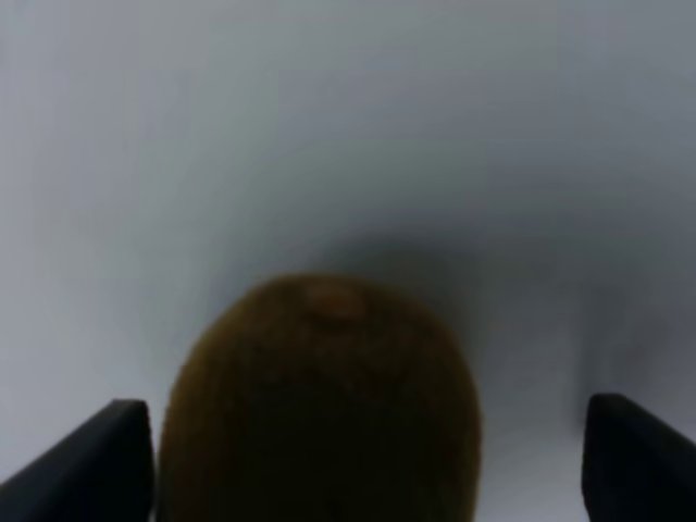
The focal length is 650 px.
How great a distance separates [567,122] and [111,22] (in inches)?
3.47

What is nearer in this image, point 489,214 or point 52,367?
point 489,214

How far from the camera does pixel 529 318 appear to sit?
0.135m

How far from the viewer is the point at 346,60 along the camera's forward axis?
12.3 cm

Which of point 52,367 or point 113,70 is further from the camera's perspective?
point 52,367

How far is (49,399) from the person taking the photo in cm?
15.7

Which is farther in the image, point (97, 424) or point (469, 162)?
point (469, 162)

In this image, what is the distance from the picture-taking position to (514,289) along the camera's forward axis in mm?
133

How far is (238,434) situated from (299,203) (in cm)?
4.9

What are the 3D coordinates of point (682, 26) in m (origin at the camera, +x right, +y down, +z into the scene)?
(0.058, -0.041, 0.114)

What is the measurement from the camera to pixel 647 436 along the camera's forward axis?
3.86 inches

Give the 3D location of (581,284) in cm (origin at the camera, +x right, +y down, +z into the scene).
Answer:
(4.7, 0.4, 13.1)

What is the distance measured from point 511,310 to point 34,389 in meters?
0.112

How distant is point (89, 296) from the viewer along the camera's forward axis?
14.7 centimetres

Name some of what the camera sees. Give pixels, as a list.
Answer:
- kiwi [321, 408]

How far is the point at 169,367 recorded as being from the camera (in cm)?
15.0

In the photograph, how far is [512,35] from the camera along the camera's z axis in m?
0.118

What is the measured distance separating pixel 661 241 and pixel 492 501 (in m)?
0.069
